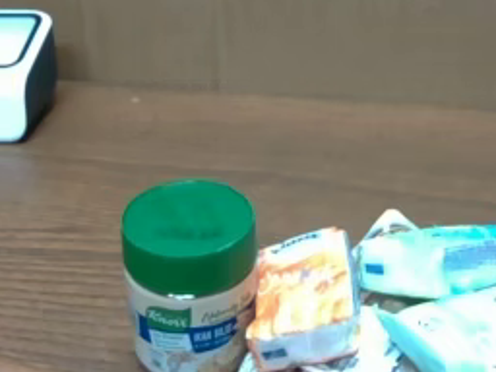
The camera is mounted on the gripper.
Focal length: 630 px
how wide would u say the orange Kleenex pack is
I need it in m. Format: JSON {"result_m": 0.046}
